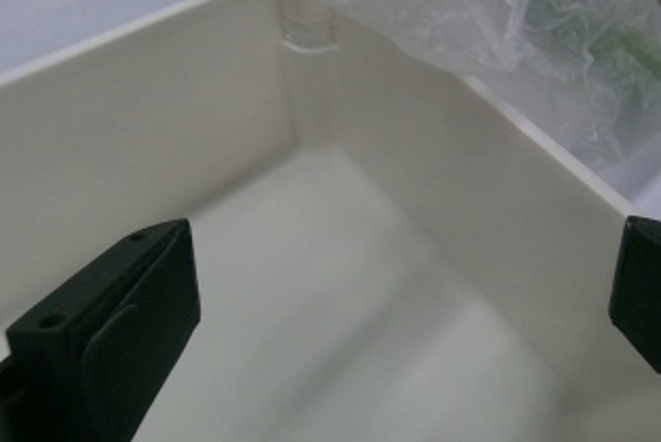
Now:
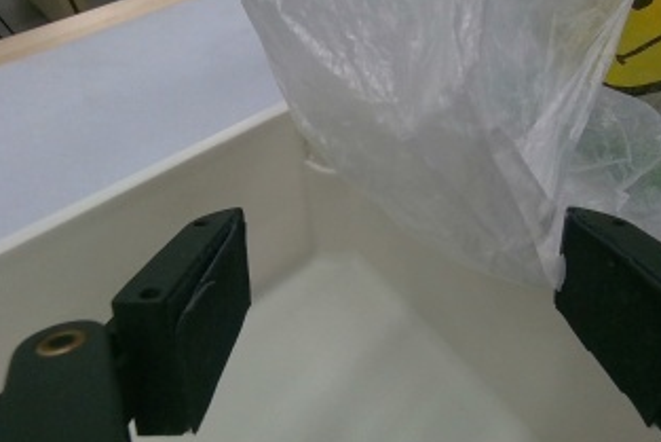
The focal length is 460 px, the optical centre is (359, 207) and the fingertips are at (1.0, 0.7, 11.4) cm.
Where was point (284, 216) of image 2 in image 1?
[262, 102]
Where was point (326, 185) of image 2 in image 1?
[307, 67]
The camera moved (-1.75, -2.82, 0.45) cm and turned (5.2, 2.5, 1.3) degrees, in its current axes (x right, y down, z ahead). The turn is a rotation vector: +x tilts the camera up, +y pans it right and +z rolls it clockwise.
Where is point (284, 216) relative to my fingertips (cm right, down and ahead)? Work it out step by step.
Match in image 1: (262, 102)
Lens distortion: small
Without the rotation = (262, 102) rotated by (-5.2, -2.5, -1.3) degrees = (241, 147)
Shift in y = 147 - 216 = -69 px
Pixels from centre = 147 - 207 = -60 px
Depth = (focal length * move down - pixels from centre * move ahead) / shift = (460 * (-2.82) - (-60) * 0.45) / (-69) = (-1297.2 - (-27)) / (-69) = -1270.2 / (-69) = 18.4 cm
Right of the camera = (x - centre x) * depth / focal length = (284 - 359) * 18.4 / 460 = -3.0 cm
Down from the camera = (y - centre y) * depth / focal length = (216 - 207) * 18.4 / 460 = 0.4 cm
From the fingertips = (right, down, depth) - fingertips = (-3.0, 0.4, 18.4) - (1.0, 0.7, 11.4) = (-4.0, -0.3, 7.0) cm
Between the fingers? no
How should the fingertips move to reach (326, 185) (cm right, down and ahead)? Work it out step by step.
Match in image 1: (307, 67)
Lens distortion: small
Without the rotation = (307, 67) rotated by (-5.2, -2.5, -1.3) degrees = (285, 112)
Shift in y = 112 - 185 = -73 px
Pixels from centre = 112 - 207 = -95 px
Depth = (focal length * move down - pixels from centre * move ahead) / shift = (460 * (-2.82) - (-95) * 0.45) / (-73) = (-1297.2 - (-42.75)) / (-73) = -1254.45 / (-73) = 17.2 cm
Right of the camera = (x - centre x) * depth / focal length = (326 - 359) * 17.2 / 460 = -1.2 cm
Down from the camera = (y - centre y) * depth / focal length = (185 - 207) * 17.2 / 460 = -0.8 cm
From the fingertips = (right, down, depth) - fingertips = (-1.2, -0.8, 17.2) - (1.0, 0.7, 11.4) = (-2.2, -1.5, 5.8) cm
Between the fingers? no
